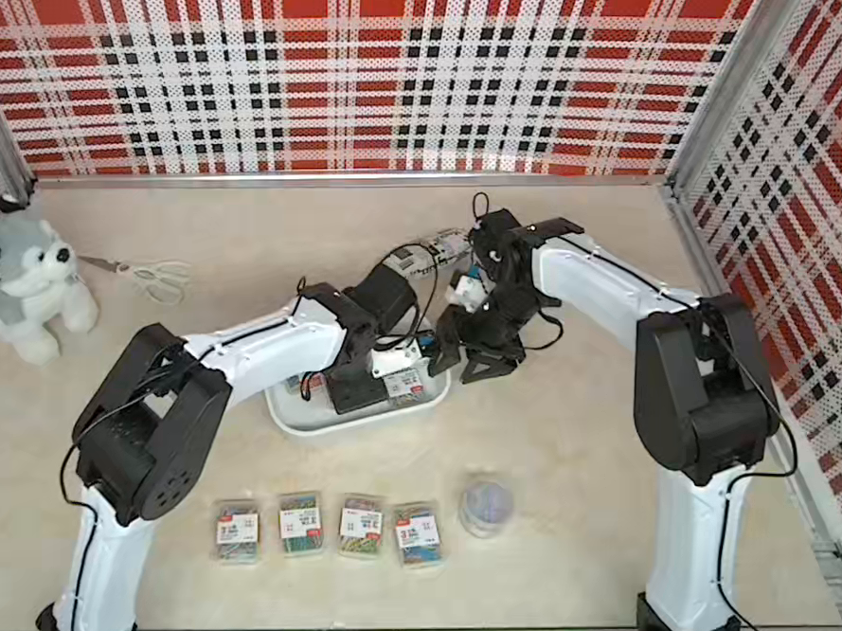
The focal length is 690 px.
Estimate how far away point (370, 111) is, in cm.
120.9
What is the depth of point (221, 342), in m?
0.583
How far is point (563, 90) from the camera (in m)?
1.161
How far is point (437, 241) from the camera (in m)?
1.111
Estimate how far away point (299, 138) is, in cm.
124.1
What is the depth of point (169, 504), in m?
0.546
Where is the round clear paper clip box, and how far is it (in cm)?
(487, 501), 84.6 cm
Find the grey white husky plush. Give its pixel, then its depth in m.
(36, 297), 0.936 m
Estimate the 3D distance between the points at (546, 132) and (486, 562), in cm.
73.0
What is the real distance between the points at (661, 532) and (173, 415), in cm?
45.3
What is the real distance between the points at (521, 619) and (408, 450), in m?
0.230
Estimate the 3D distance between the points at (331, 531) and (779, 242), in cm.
77.3
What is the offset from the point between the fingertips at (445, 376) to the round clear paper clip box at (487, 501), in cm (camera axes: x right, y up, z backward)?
3.5, -13.5, 9.2
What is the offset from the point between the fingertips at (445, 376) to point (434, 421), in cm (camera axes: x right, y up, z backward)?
-1.4, -6.2, -0.9
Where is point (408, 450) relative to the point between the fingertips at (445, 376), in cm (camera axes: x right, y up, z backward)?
-5.2, -9.4, 1.8
